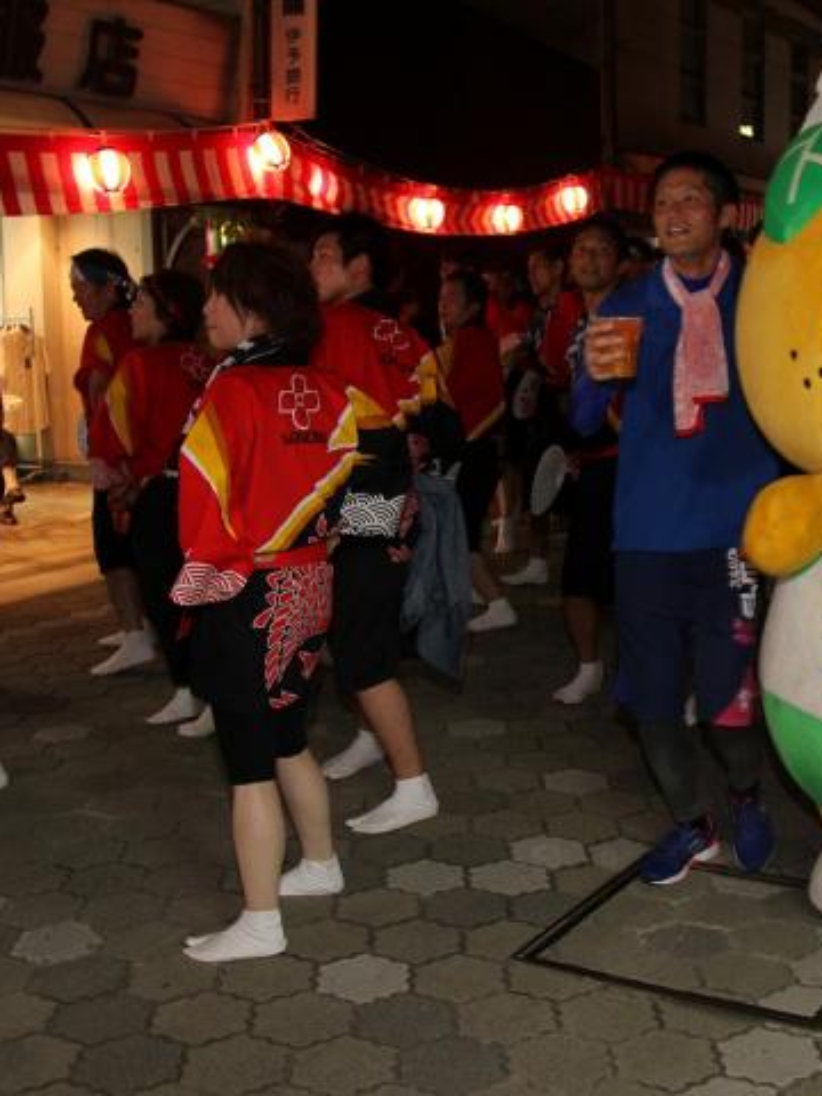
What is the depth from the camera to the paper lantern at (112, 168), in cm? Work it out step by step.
Edge pixels: (109, 145), (109, 196)
True size across the line of sight ≈ 29.4 cm
Size in the image = 196 - 145 = 51 px
Focal length ≈ 1440 px
Depth = focal length × true size / size in the image = 1440 × 29.4 / 51 = 830.1 cm
